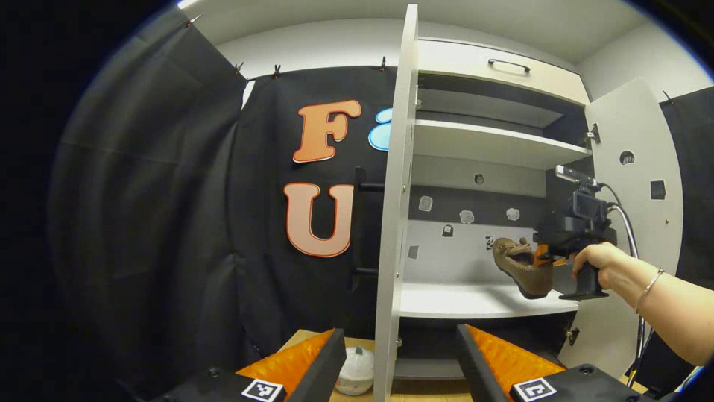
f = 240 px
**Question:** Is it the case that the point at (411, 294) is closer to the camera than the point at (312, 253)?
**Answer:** Yes.

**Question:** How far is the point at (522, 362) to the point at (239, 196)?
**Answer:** Straight line: 45.0 in.

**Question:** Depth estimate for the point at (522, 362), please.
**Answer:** Its depth is about 2.7 in.

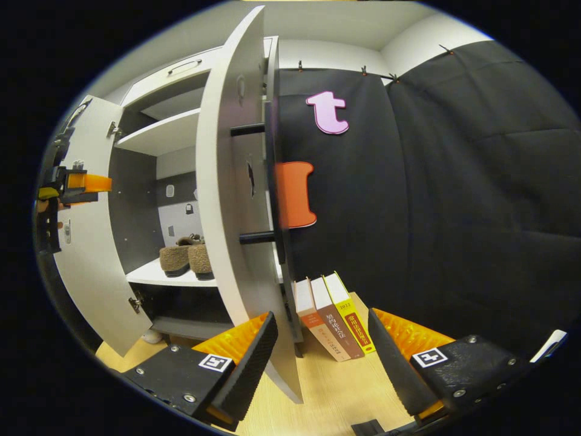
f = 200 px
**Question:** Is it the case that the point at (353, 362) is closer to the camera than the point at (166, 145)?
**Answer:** Yes.

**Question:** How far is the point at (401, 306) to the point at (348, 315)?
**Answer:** Straight line: 31.4 in.

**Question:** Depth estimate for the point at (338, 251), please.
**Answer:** Its depth is about 33.8 in.

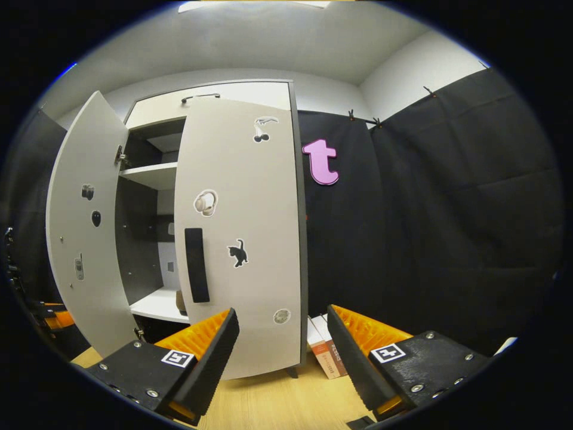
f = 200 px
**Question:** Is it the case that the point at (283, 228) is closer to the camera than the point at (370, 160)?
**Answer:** Yes.

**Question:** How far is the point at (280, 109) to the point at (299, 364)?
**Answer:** Straight line: 32.3 in.

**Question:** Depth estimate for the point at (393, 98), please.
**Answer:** Its depth is about 57.3 in.

